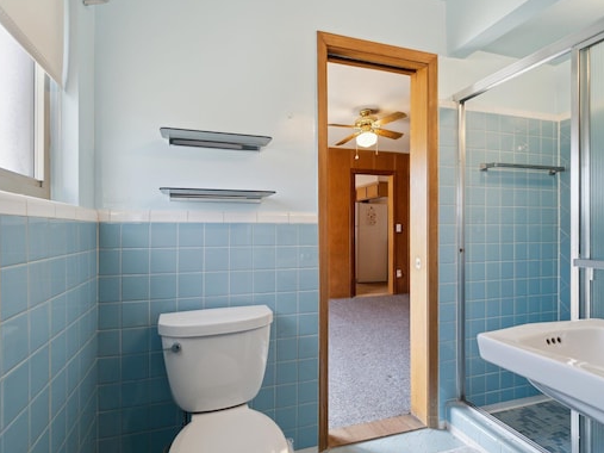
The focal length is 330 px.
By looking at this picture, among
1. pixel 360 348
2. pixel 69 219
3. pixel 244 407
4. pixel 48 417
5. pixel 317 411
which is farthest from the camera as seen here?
pixel 360 348

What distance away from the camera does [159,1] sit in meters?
1.47

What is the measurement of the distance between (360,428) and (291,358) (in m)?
0.69

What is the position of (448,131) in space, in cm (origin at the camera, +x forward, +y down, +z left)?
(197, -56, -86)

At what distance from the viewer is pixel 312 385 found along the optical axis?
5.44ft

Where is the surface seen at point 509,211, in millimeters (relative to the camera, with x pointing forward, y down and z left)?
(2137, -92, -1326)

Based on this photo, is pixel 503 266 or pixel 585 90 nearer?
pixel 585 90

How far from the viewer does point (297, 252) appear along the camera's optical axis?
1651 millimetres

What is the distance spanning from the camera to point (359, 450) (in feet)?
5.58

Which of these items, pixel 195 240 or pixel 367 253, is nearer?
pixel 195 240

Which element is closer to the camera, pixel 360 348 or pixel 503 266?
pixel 503 266

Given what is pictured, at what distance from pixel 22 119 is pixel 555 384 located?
1787 mm

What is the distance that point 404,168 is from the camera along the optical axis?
18.9 feet

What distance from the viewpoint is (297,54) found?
1672mm

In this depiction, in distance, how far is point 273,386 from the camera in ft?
5.21

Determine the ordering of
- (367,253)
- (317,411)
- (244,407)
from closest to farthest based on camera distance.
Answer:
(244,407) < (317,411) < (367,253)

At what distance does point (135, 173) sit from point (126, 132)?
0.59 ft

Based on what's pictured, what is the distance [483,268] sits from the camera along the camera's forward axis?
2.06 meters

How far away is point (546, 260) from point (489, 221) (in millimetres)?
506

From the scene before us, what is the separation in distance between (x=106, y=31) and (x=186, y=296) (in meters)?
1.20

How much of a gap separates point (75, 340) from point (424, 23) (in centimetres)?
232

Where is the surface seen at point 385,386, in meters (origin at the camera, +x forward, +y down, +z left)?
(2.39, 1.17, -0.61)

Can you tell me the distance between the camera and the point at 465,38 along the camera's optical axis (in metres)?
1.85
